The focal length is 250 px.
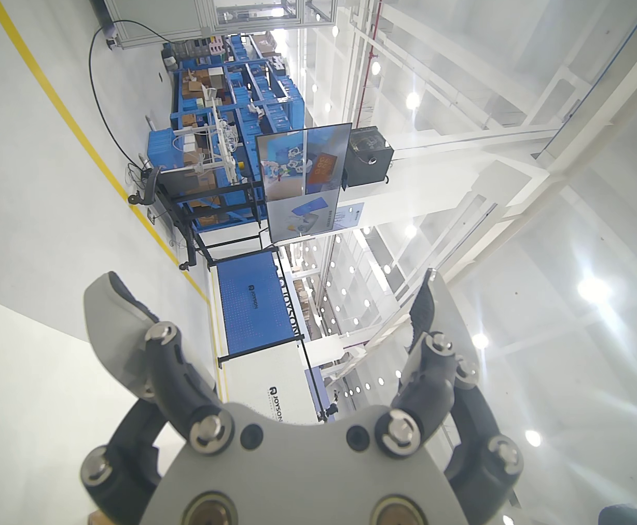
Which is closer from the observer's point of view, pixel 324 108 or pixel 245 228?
pixel 245 228

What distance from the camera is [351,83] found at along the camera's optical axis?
4862 mm

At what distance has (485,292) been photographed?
15.431ft

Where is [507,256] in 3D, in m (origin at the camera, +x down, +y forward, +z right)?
(-0.102, 4.431, 3.337)

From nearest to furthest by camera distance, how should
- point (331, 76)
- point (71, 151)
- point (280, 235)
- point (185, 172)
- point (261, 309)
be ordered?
1. point (71, 151)
2. point (185, 172)
3. point (280, 235)
4. point (261, 309)
5. point (331, 76)

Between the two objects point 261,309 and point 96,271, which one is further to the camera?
point 261,309

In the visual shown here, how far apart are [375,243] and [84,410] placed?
252.53 inches

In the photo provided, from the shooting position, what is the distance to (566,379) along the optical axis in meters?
3.549

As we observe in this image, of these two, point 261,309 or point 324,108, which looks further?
point 324,108

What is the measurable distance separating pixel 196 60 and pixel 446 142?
4079 mm

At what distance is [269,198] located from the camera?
2.382 meters

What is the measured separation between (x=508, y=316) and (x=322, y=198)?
4026mm

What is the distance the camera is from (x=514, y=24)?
3047 millimetres

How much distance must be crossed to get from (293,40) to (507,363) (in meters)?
7.393

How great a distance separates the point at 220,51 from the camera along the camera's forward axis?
3.712 m

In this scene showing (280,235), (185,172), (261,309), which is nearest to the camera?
(185,172)

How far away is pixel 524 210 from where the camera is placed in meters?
4.135

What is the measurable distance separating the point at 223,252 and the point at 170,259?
55.19 inches

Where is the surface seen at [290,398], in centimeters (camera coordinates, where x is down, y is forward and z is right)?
(166.5, 298.8, -33.8)

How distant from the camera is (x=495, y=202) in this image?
156.15 inches

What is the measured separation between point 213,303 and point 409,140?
150.41 inches

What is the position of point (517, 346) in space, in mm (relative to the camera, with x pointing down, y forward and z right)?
(1414, 4172, 3364)

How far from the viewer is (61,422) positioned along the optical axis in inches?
9.41
